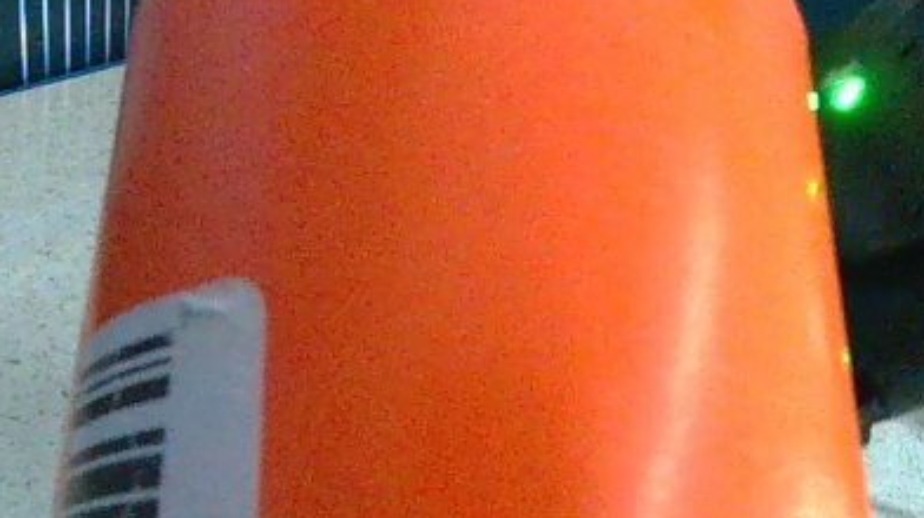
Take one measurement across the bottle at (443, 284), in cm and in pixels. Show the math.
True size ≈ 4.8 cm
Endpoints: (93, 284), (837, 284)
Size in pixels = 837 - 93 = 744 px
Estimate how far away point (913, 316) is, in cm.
23.1
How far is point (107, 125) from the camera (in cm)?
61.4
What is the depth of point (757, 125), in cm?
5.8
